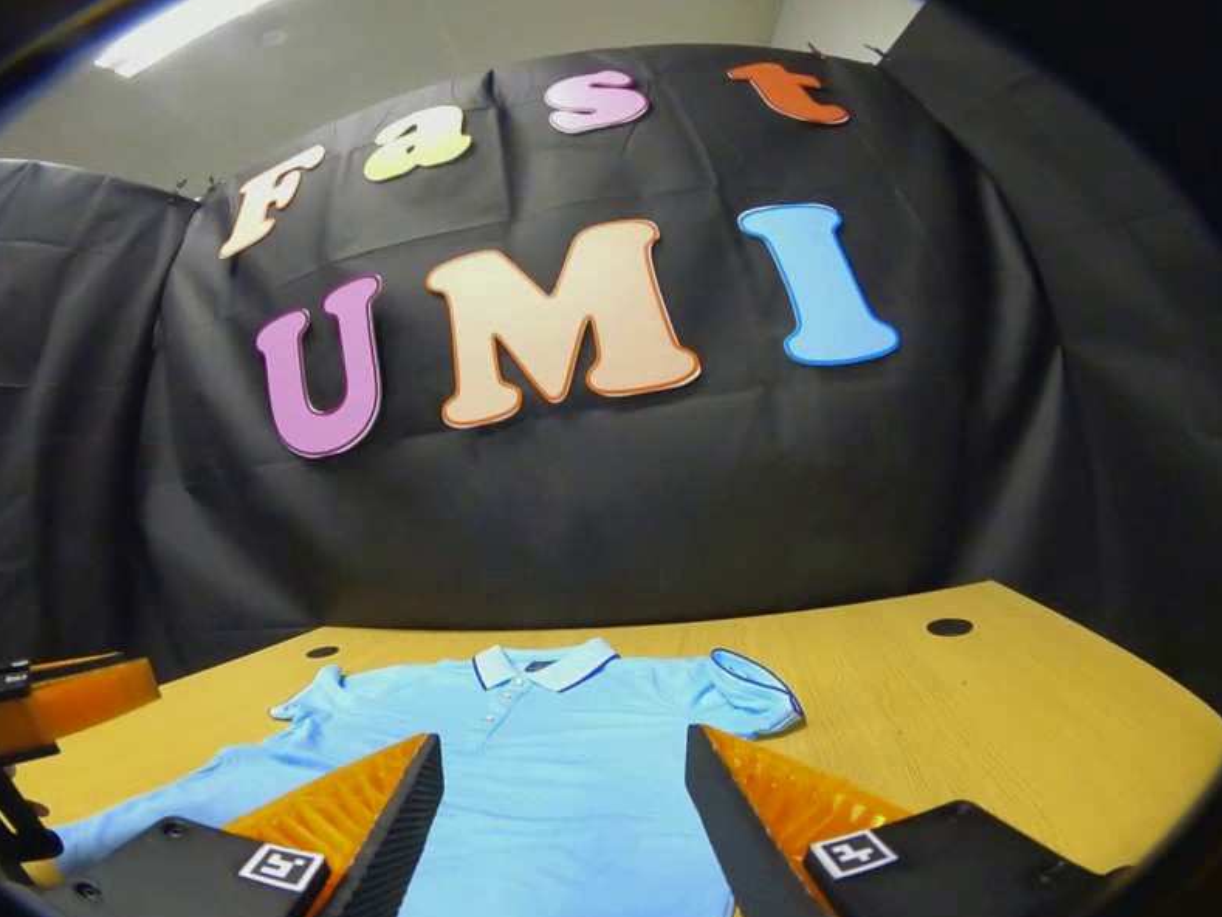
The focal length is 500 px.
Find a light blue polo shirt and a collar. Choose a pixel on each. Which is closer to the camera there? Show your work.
Light blue polo shirt: pixel (592, 810), depth ≈ 27.5 cm
Collar: pixel (494, 666), depth ≈ 55.3 cm
Comparison: 27.5 < 55.3
Closer to the camera: light blue polo shirt
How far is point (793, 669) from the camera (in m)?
0.439
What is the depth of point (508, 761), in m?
0.351
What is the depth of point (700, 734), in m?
0.138
